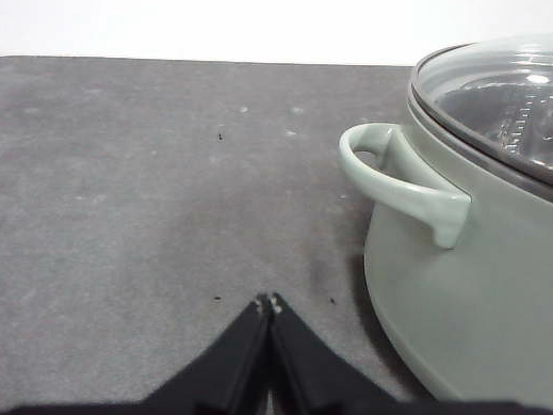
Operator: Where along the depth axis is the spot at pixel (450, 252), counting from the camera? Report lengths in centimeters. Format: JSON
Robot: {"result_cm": 19.6}
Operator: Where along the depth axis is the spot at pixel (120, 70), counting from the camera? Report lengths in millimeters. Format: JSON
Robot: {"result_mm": 668}
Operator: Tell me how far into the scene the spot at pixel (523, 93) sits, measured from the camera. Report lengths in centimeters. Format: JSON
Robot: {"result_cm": 31.2}
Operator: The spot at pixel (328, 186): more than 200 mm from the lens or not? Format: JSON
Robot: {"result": true}
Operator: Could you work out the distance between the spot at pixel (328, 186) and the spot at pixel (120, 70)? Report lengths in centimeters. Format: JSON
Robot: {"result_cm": 39.2}
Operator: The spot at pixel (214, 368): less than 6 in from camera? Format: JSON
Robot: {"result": true}
